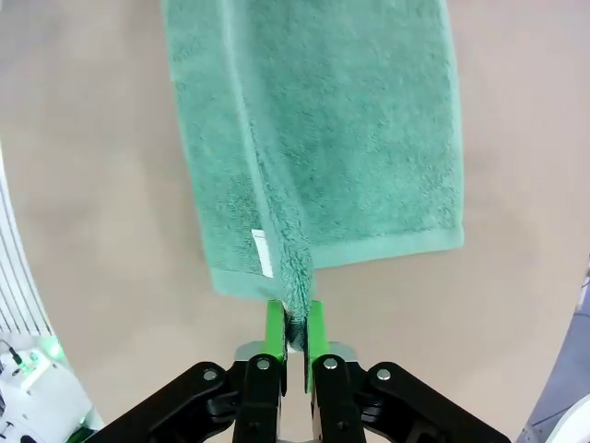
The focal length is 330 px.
Input: Given the point at (162, 134) and the point at (147, 318), return the one closer to the camera.
Output: The point at (162, 134).
Input: How far is the point at (162, 134) away from the point at (310, 174)? Round it.
Output: 11 centimeters.
Input: Length of the straight line joining the point at (117, 351) and the point at (517, 373)? Round it.
Output: 45 centimeters.
Input: The point at (180, 386) and the point at (548, 222): distance? Round it.
Output: 33 centimeters.
Input: Which one is closer up, the point at (117, 351) or the point at (310, 174)?
Output: The point at (310, 174).
